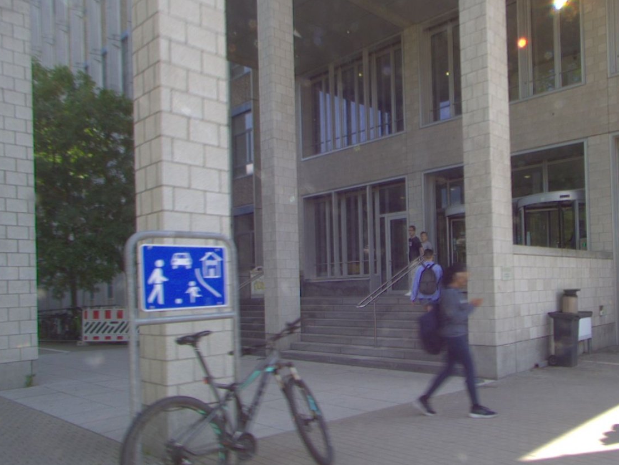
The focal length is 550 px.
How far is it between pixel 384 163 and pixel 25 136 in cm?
1047

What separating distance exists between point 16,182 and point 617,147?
40.0 feet

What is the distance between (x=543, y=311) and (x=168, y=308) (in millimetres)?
7539

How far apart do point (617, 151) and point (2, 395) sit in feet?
42.4

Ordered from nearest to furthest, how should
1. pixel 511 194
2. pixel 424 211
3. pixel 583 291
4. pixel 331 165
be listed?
pixel 511 194, pixel 583 291, pixel 424 211, pixel 331 165

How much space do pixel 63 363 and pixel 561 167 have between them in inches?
579

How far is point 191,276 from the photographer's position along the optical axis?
3858 millimetres

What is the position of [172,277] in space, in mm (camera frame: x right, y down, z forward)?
(-904, 296, 3767)

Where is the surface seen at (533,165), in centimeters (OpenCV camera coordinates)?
(621, -181, 1475)

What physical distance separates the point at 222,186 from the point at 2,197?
5.46m

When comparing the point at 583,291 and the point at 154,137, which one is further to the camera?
the point at 583,291

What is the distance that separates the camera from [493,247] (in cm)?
827

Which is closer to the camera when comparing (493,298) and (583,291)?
(493,298)

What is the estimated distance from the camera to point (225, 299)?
400cm

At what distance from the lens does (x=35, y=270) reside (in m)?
9.12

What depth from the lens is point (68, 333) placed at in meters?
18.8

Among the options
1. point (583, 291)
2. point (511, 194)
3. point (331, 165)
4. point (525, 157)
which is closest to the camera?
point (511, 194)

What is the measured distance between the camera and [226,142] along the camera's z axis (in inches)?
203

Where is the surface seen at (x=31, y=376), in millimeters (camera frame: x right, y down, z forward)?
(-4313, 2174, 8912)

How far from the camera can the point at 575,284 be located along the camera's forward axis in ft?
33.6

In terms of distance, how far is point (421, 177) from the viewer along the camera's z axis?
16.1m

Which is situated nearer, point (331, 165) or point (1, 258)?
point (1, 258)

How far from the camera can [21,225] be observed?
905 centimetres
